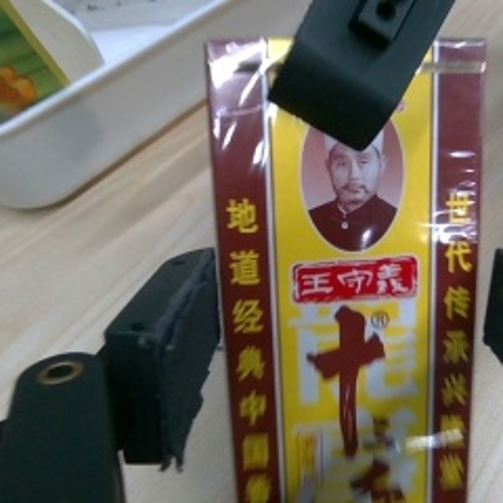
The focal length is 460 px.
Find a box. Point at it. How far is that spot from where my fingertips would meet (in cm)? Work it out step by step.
Where the fingertips would meet: pixel (353, 281), depth ~ 11.4 cm
Box: pixel (346, 225), depth ~ 8.4 cm
Ahead = object depth - fingertip depth = 8.4 - 11.4 = -3.0 cm
Right of the fingertips ~ -0.4 cm
Down from the fingertips ~ -1.2 cm
Total distance = sqrt(ahead**2 + right**2 + down**2) = sqrt((-3.0)**2 + (-0.4)**2 + (-1.2)**2) = 3.3 cm
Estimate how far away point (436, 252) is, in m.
0.086
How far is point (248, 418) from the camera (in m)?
0.085
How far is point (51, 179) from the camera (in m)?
0.171
